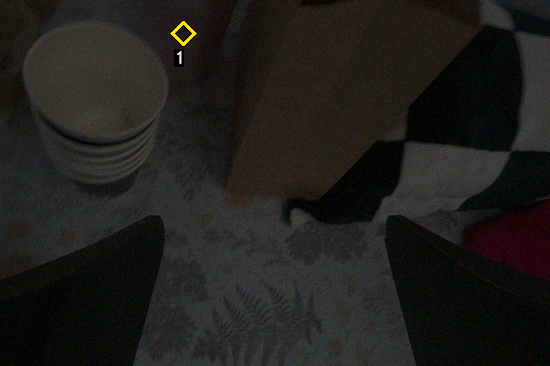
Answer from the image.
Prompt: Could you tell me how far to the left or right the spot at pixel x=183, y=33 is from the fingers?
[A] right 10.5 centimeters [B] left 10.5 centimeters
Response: [B]

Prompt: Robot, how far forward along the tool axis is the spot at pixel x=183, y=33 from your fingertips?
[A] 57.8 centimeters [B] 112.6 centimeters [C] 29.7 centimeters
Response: [C]

